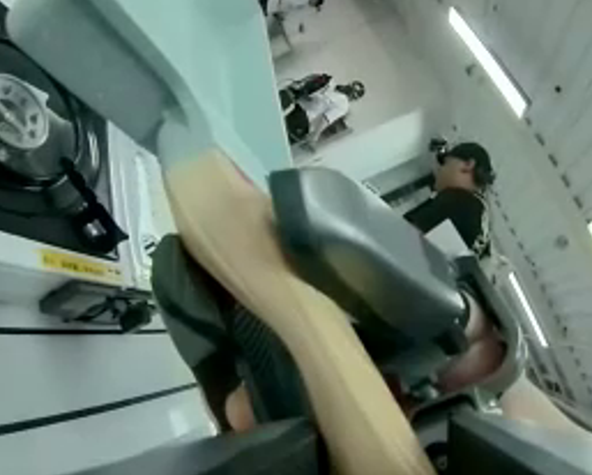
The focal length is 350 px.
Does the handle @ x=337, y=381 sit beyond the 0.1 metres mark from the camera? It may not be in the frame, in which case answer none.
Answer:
no
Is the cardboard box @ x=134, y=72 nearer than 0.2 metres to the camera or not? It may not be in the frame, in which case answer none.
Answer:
none
